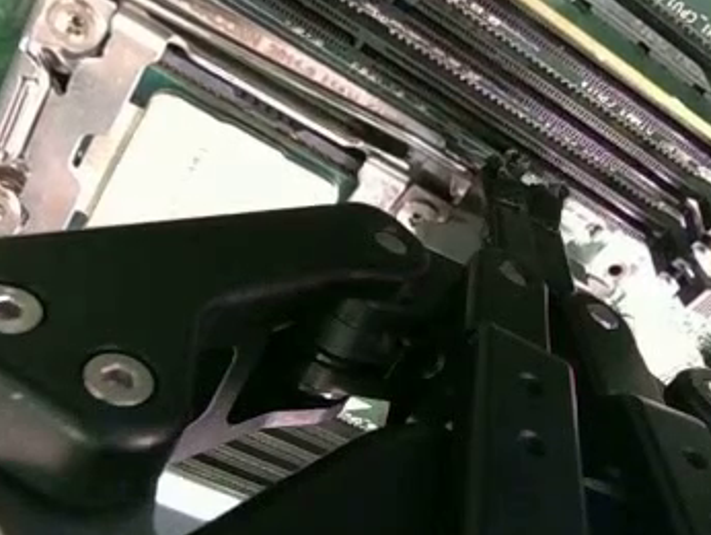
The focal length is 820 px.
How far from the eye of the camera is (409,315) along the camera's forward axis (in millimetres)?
112

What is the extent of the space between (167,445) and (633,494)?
5.1 centimetres

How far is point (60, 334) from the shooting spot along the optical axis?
0.077m

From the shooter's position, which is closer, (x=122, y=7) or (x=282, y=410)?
(x=282, y=410)

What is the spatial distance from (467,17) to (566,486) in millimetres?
86

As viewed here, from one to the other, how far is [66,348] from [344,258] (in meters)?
0.040

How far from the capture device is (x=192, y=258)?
95 mm

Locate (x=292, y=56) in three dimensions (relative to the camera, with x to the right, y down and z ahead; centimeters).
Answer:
(-1.1, -3.7, 14.5)

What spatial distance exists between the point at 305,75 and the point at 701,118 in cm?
7.1

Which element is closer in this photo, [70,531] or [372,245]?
[70,531]

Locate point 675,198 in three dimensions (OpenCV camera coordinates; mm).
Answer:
(62, -13, 152)

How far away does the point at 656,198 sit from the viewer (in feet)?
0.507

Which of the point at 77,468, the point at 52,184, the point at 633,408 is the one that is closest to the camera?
the point at 77,468

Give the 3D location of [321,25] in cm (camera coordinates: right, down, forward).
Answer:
(-0.5, -4.1, 13.8)

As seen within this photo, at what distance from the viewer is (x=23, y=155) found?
15.9 cm

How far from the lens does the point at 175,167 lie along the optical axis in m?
0.155

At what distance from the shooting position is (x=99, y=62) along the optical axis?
14.4 centimetres

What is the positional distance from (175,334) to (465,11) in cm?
8.0

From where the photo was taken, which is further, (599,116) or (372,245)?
(599,116)

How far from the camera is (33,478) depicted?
0.073m

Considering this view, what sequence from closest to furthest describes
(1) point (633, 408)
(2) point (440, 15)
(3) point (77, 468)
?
(3) point (77, 468) → (1) point (633, 408) → (2) point (440, 15)

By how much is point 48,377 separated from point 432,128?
3.81 inches

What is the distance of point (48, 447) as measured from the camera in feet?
0.234
